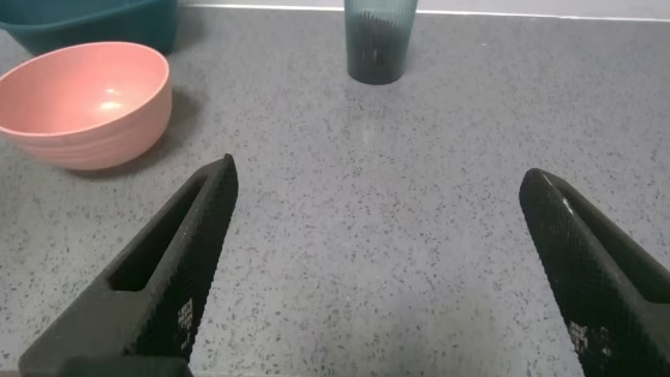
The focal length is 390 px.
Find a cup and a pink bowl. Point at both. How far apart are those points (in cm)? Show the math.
Cup: pixel (382, 27), depth ≈ 41.9 cm
Pink bowl: pixel (78, 103), depth ≈ 39.0 cm
Gap across the image ≈ 32.2 cm
Depth gap = 41.9 - 39.0 = 2.9 cm
Total distance = √(gap across the image² + depth gap²) = √(32.2² + 2.9²) = 32.3 cm
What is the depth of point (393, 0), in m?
0.399
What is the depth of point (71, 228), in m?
0.320
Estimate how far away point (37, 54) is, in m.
0.428
